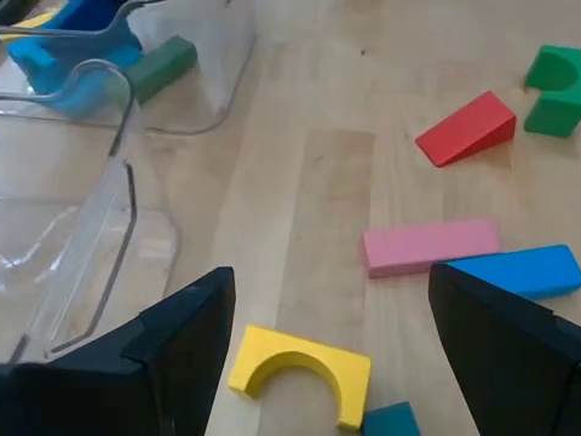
Q: A shout from the camera bounces off each object. Which of the red wedge block @ column 466, row 127 or the yellow arched block @ column 306, row 344 sends its echo back quicker?
A: the yellow arched block
Q: Which way does the flat pink rectangular block @ column 427, row 246 slide in the picture if it's pulled away from the yellow arched block @ column 306, row 344, right or left?
A: right
Q: A robot reported the yellow arched block @ column 306, row 344 as the more distant object compared with the red wedge block @ column 466, row 127. Was that report accurate?
A: no
Q: If the blue rectangular block @ column 517, row 269 slides right in the image, does the sideways gap between it and the yellow arched block @ column 306, row 344 get smaller?
A: no
Q: If you read the image row by row starting at the bottom edge, which of the flat pink rectangular block @ column 427, row 246 or the red wedge block @ column 466, row 127 comes up first?
A: the flat pink rectangular block
Q: Reading the picture as a north-up map, is the yellow arched block @ column 306, row 344 further north than the red wedge block @ column 466, row 127?
A: no
